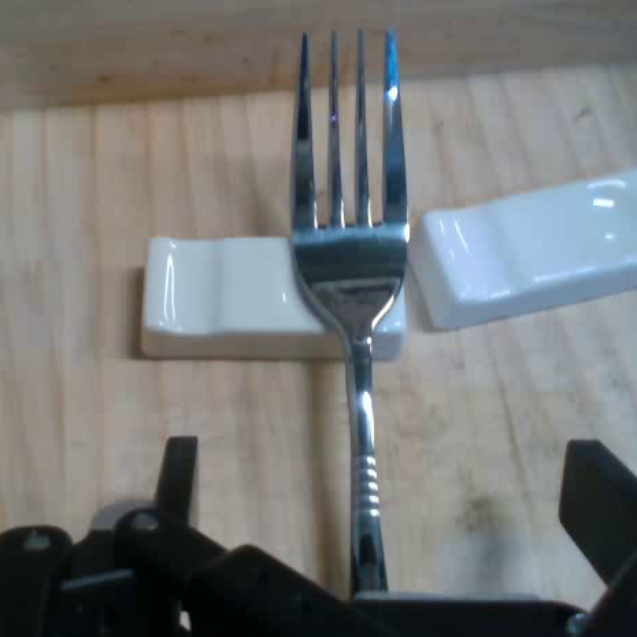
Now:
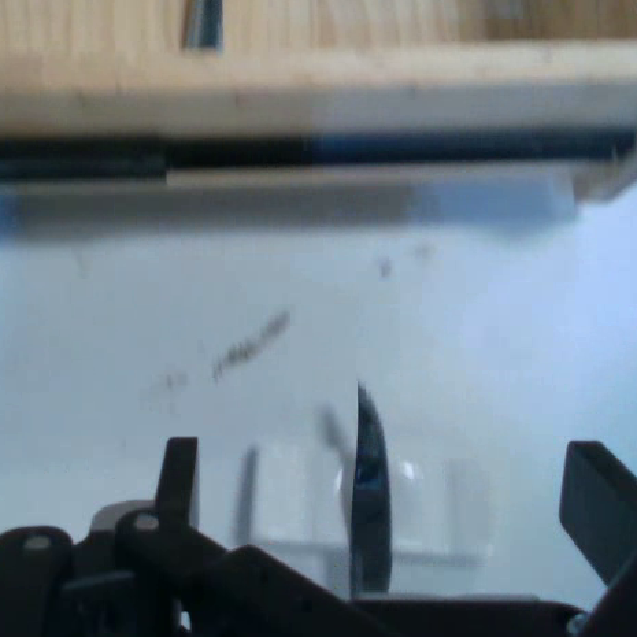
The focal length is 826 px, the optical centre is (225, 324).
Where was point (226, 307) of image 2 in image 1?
out of view
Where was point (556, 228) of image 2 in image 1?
out of view
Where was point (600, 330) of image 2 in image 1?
out of view
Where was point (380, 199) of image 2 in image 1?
out of view
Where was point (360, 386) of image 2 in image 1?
out of view
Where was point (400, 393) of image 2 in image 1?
out of view
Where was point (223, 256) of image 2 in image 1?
out of view
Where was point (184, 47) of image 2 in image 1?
out of view
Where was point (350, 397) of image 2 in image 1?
out of view
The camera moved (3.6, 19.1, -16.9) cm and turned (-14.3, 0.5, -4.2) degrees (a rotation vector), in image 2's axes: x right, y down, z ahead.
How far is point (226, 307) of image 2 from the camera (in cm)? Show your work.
Same point in image 1: out of view, so can't triangulate
Estimated depth ≈ 37.6 cm
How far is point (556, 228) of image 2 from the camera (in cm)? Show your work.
Same point in image 1: out of view, so can't triangulate
Estimated depth ≈ 38.8 cm
